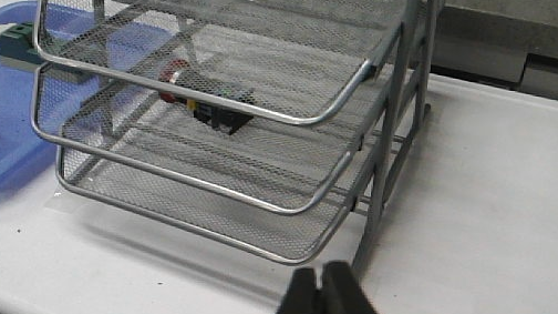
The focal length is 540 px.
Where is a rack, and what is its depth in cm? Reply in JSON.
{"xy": [223, 153], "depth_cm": 54.0}
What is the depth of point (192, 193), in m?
0.51
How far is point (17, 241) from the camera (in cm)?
46.5
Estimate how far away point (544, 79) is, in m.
0.65
